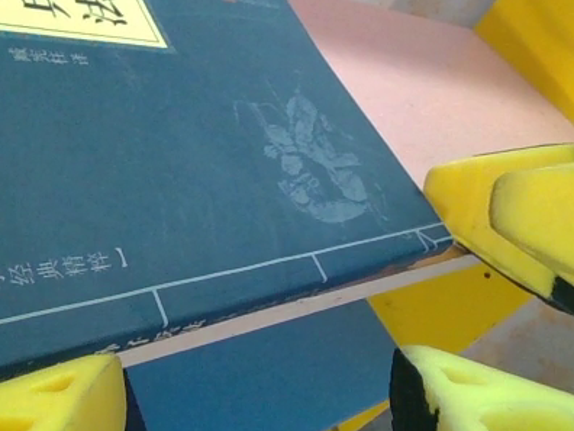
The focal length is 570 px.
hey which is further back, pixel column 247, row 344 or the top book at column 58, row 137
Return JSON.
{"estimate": "pixel column 247, row 344"}
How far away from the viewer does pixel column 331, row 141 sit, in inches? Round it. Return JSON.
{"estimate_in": 7}
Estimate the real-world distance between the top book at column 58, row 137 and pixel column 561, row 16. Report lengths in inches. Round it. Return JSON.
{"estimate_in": 17}
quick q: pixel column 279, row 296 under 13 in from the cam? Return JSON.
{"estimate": true}
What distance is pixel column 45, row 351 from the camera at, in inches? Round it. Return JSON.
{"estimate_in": 4}
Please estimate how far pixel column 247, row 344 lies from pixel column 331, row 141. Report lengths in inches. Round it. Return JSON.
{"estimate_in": 13}
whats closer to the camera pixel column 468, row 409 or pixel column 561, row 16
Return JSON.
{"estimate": "pixel column 468, row 409"}
